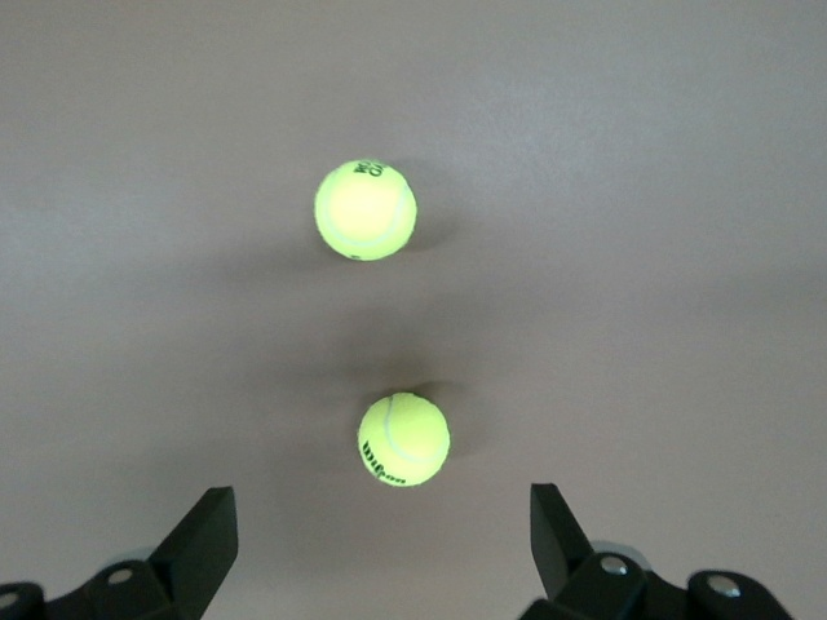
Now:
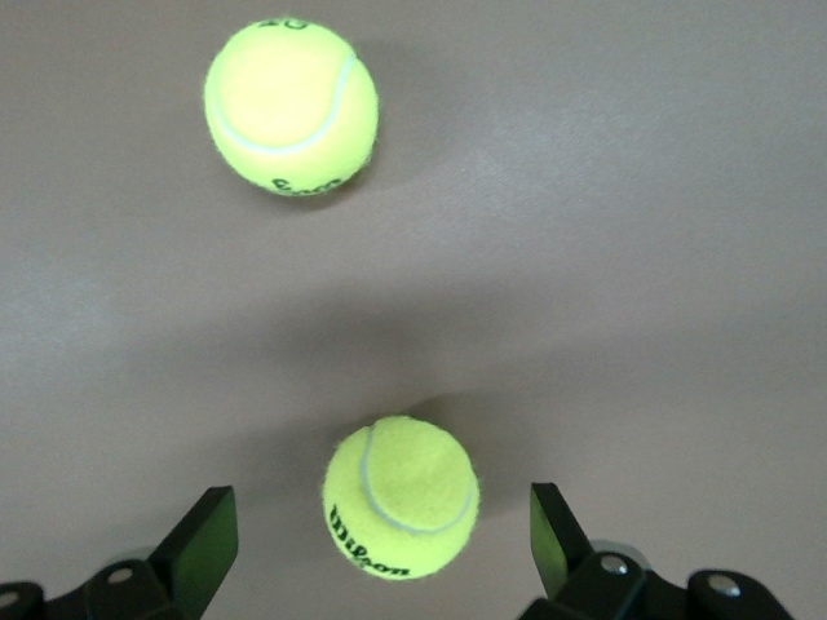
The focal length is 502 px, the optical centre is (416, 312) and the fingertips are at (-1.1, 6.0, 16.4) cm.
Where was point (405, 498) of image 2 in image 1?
[408, 442]
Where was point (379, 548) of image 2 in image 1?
[390, 467]
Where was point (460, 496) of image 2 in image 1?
[439, 444]
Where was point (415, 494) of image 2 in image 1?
[414, 440]
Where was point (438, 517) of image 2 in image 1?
[425, 454]
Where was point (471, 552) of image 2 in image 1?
[440, 475]
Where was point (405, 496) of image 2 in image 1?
[408, 441]
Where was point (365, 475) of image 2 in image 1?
[386, 427]
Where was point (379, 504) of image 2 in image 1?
[393, 444]
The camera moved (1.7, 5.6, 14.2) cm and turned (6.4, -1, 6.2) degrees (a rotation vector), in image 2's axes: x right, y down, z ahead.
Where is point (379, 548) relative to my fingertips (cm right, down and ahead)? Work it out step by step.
In image 1: (390, 467)
Lens distortion: small
With the camera's turn undone = (390, 467) rotated by (-6.4, 1, -6.2) degrees = (419, 532)
Disparity in x = 419 − 379 = 40 px
Pixels from centre = 419 − 416 = 3 px
Depth = (focal length × move right − pixels from centre × move ahead) / disparity = (502 × 1.7 − 3 × 14.2) / 40 = (853.4 − 42.6) / 40 = 810.8 / 40 = 20.3 cm
Right of the camera = (x − centre x) × depth / focal length = (379 − 416) × 20.3 / 502 = -1.5 cm
Down from the camera = (y − centre y) × depth / focal length = (548 − 312) × 20.3 / 502 = 9.5 cm
From the fingertips = (right, down, depth) − fingertips = (-1.5, 9.5, 20.3) − (-1.1, 6.0, 16.4) = (-0.4, 3.5, 3.9) cm
Is that point where the fingertips would close? no
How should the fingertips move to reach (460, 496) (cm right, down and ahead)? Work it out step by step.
In image 1: (439, 444)
Lens distortion: small
With the camera's turn undone = (439, 444) rotated by (-6.4, 1, -6.2) degrees = (467, 502)
Disparity in x = 467 − 460 = 7 px, too small to triangulate
Depth ≈ 20.3 cm
Right of the camera = (x − centre x) × depth / focal length = (460 − 416) × 20.3 / 502 = 1.8 cm
Down from the camera = (y − centre y) × depth / focal length = (496 − 312) × 20.3 / 502 = 7.4 cm
From the fingertips = (right, down, depth) − fingertips = (1.8, 7.4, 20.3) − (-1.1, 6.0, 16.4) = (2.9, 1.4, 3.9) cm
Is that point where the fingertips would close? no
